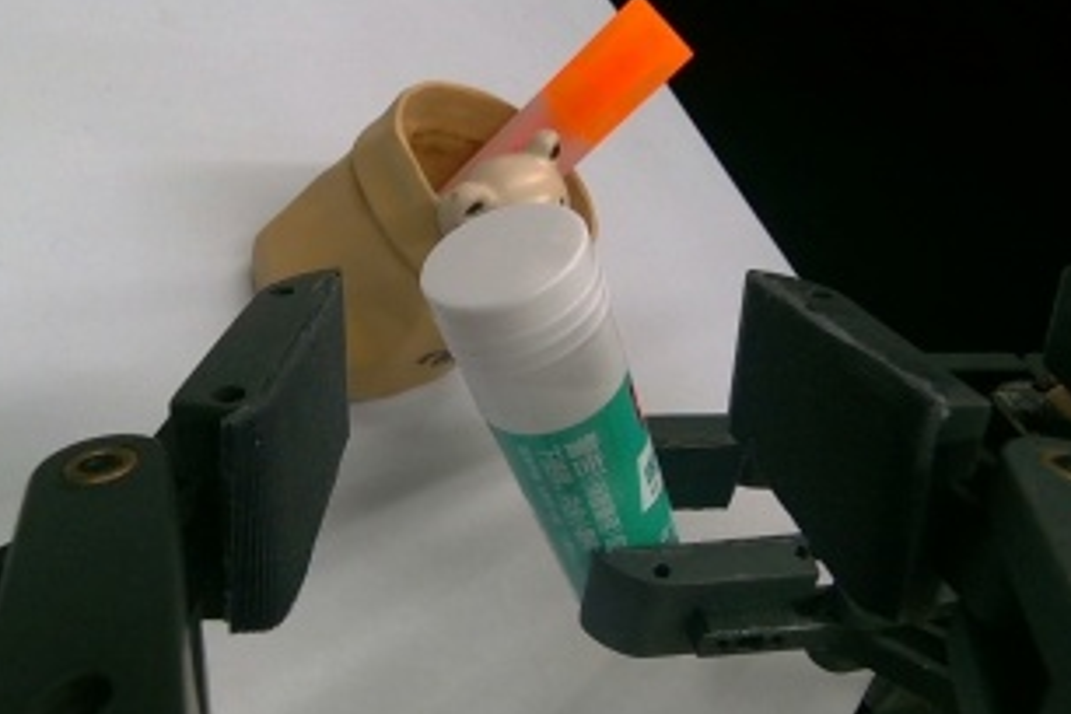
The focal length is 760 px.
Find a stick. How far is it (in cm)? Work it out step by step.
Location: (551, 428)
Edge pixels: (486, 421), (623, 366)
Size in pixels = √((623 - 486)² + (421 - 366)²) = 148 px
Real size ≈ 2.4 cm
Depth = focal length × real size / size in pixels = 760 × 2.4 / 148 = 12.3 cm
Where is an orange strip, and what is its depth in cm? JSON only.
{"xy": [607, 71], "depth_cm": 22.1}
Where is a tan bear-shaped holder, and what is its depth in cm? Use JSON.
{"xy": [355, 232], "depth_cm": 20.5}
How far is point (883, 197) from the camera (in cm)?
85.1
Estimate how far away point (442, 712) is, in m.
0.20
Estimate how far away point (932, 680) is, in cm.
12.7
